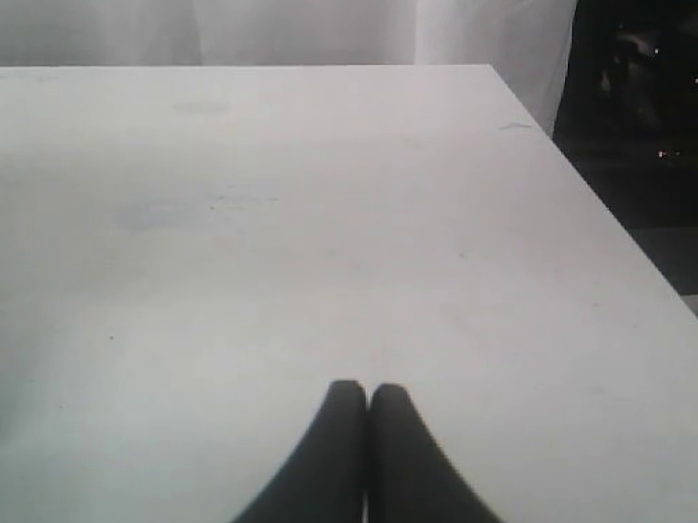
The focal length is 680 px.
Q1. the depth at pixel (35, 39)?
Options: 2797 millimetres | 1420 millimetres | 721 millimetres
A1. 721 millimetres

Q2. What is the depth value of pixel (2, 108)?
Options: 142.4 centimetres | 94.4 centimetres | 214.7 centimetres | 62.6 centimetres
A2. 62.6 centimetres

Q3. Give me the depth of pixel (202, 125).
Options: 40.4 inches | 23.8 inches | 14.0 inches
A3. 23.8 inches

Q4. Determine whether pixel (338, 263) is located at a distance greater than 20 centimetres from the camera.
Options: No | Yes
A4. Yes

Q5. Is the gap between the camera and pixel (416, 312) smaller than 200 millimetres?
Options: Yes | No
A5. No

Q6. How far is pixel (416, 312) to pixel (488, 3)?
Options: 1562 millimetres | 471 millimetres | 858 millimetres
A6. 471 millimetres

